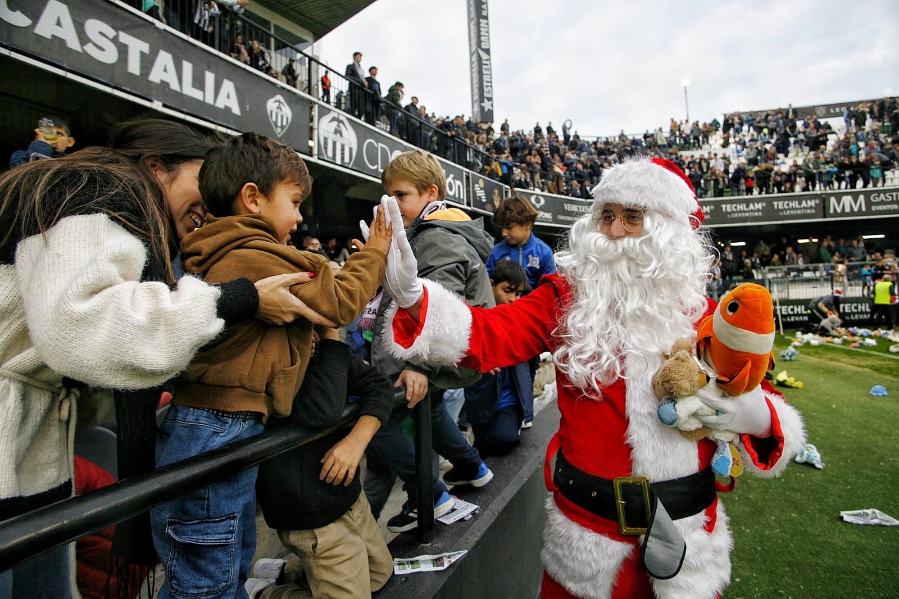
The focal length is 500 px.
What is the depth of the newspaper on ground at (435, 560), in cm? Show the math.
Edges: (393, 563), (465, 554)
Physical span ≈ 25.4 cm
Apparent span = √((465 − 393)² + (563 − 554)²) = 73 px
Distance from the camera = focal length × physical span ÷ apparent span = 500 × 25.4 ÷ 73 = 174.0 cm
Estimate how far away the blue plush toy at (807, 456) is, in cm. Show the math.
Edges: (794, 457), (824, 466)
Physical span ≈ 25.8 cm
Apparent span = √((824 − 794)² + (466 − 457)²) = 31 px
Distance from the camera = focal length × physical span ÷ apparent span = 500 × 25.8 ÷ 31 = 416.1 cm
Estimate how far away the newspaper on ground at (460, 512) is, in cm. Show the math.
Edges: (435, 518), (479, 506)
Physical span ≈ 19.4 cm
Apparent span = √((479 − 435)² + (518 − 506)²) = 46 px
Distance from the camera = focal length × physical span ÷ apparent span = 500 × 19.4 ÷ 46 = 210.9 cm
